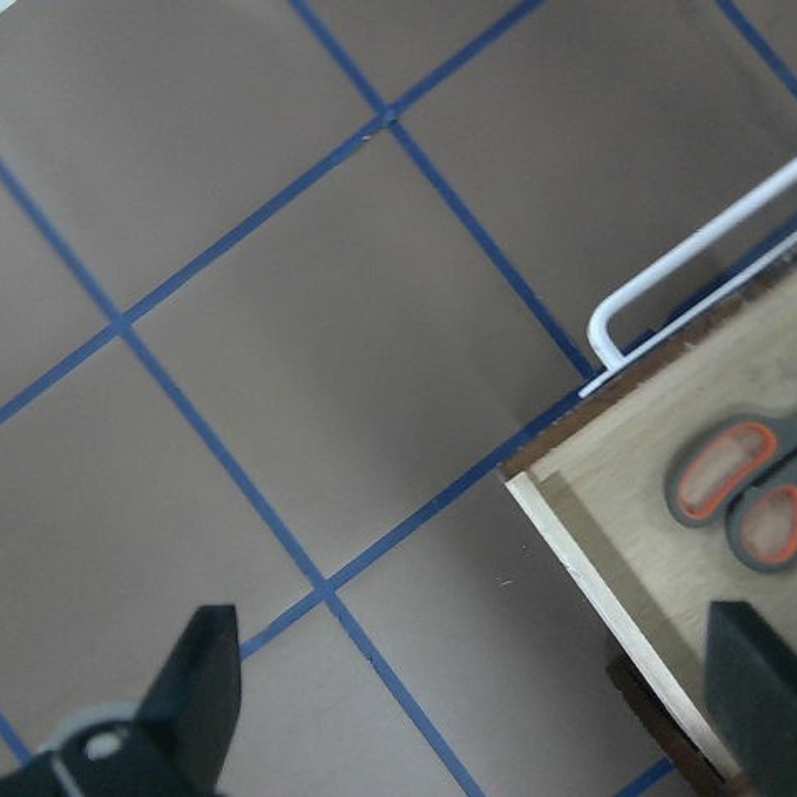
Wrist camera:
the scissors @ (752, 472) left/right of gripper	right
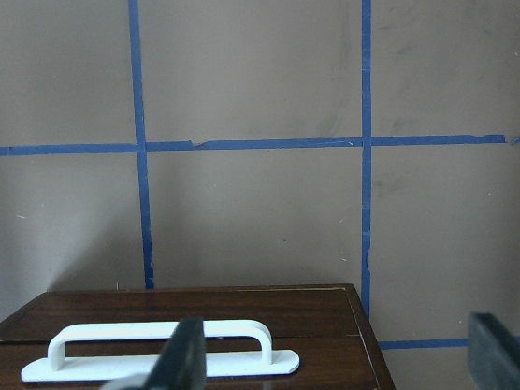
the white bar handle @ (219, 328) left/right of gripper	left
